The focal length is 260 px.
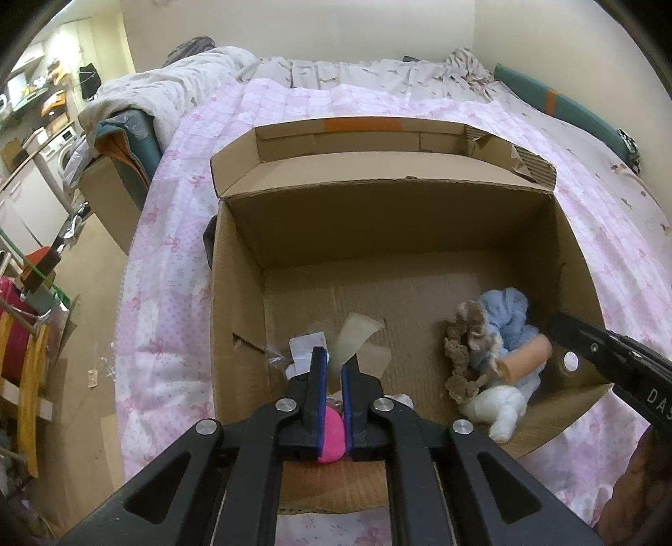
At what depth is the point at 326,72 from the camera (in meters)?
0.710

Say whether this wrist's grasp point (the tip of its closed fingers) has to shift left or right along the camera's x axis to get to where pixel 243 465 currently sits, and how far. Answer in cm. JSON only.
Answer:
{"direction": "left", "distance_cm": 2.2}

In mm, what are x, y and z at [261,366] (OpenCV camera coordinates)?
(-56, 63, 191)

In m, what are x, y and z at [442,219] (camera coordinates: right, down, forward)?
(0.092, -0.055, 0.198)

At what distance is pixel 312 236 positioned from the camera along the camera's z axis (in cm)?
20.1

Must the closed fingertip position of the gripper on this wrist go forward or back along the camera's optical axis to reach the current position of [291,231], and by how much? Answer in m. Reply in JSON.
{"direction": "forward", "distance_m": 0.060}

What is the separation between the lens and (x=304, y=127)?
27.4 centimetres

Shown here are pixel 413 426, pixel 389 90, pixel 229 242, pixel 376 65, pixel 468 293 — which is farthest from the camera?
pixel 376 65

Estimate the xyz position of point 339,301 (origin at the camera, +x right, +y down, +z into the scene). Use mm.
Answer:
(5, 14, 231)

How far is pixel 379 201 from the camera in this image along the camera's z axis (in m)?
0.171

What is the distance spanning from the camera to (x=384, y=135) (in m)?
0.289

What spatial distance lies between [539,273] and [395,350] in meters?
0.170

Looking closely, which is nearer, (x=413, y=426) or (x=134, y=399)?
(x=413, y=426)

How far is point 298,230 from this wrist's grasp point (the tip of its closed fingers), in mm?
101

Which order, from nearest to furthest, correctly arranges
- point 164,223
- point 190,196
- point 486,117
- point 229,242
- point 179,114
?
point 229,242 → point 164,223 → point 190,196 → point 179,114 → point 486,117

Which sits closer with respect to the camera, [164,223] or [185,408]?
[185,408]

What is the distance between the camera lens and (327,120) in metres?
0.273

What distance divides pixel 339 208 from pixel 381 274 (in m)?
0.090

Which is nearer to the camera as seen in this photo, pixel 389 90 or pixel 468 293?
pixel 468 293

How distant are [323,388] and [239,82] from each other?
85.6 centimetres

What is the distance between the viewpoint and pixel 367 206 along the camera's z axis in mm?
175

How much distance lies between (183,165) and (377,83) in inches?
29.79

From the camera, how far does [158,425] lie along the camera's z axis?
171 millimetres

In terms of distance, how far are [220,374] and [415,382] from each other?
157 mm

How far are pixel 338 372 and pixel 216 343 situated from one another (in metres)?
0.061

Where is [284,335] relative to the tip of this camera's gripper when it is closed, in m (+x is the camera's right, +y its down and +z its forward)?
(-0.042, 0.008, 0.089)

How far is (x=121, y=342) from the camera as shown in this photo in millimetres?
244
